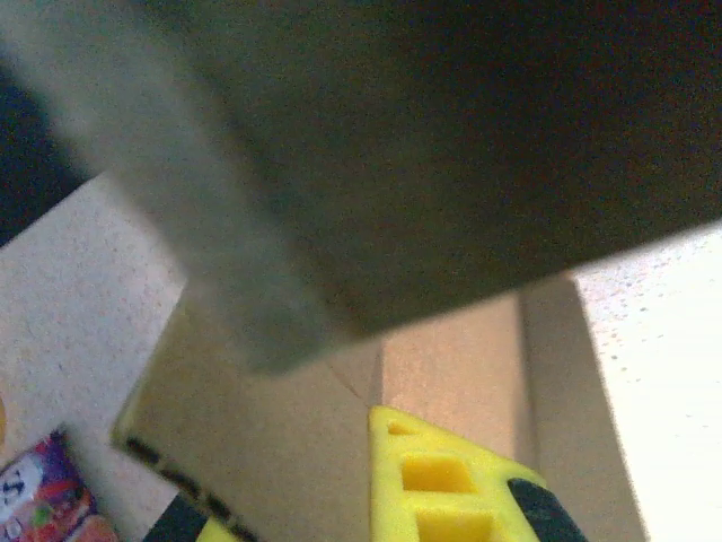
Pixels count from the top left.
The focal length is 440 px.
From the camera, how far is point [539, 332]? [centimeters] The depth is 30.8 centimeters.
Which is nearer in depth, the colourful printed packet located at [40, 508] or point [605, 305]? The colourful printed packet located at [40, 508] is in front.
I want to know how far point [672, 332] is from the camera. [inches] Close to 13.1 inches.
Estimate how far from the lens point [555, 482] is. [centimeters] Close to 23.1 centimeters.
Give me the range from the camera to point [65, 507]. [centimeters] It's roughly 29.3 centimeters from the lens.
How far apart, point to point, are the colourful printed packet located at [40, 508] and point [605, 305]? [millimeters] My estimate is 435 millimeters.
